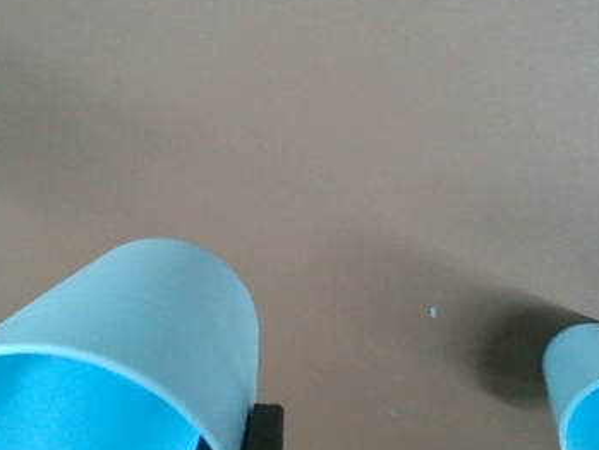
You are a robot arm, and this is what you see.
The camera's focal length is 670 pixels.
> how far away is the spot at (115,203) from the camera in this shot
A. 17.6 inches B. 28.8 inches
A. 17.6 inches
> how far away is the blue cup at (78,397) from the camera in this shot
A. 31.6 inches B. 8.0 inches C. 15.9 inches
B. 8.0 inches
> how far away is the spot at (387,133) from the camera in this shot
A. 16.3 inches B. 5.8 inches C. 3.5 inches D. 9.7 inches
A. 16.3 inches
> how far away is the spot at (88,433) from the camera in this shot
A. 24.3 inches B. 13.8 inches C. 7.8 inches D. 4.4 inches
C. 7.8 inches
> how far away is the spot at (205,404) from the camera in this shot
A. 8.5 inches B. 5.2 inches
B. 5.2 inches
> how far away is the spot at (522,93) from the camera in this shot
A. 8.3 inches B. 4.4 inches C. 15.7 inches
C. 15.7 inches
